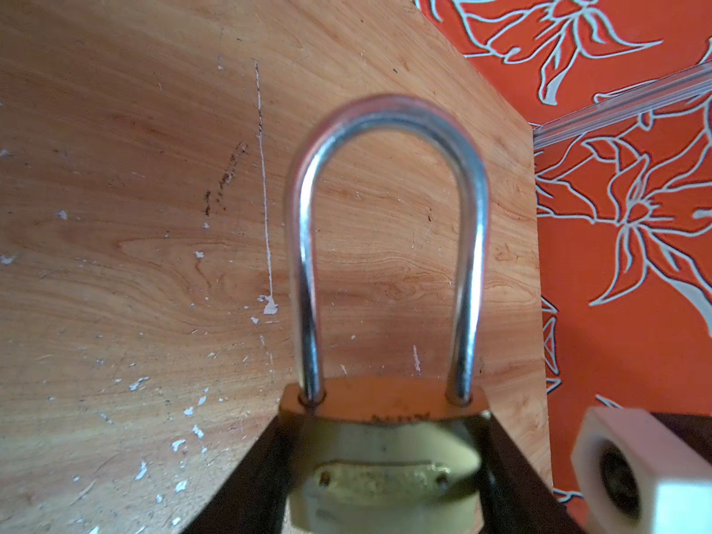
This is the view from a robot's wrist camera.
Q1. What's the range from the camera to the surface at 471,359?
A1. About 80 millimetres.

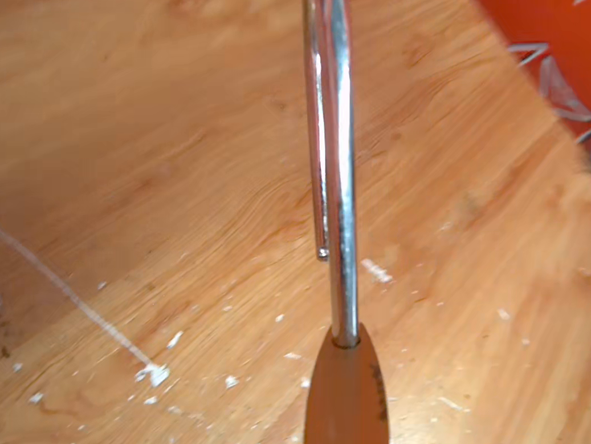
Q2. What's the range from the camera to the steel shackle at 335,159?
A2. About 73 millimetres.

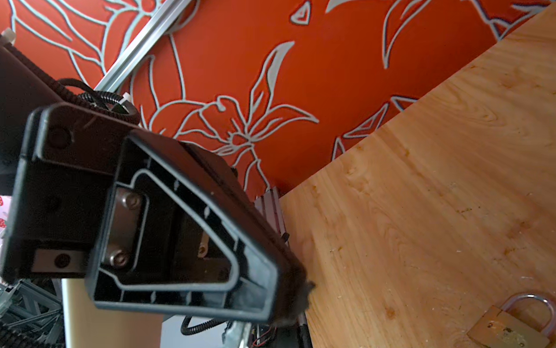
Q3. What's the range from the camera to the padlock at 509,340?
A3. About 301 millimetres.

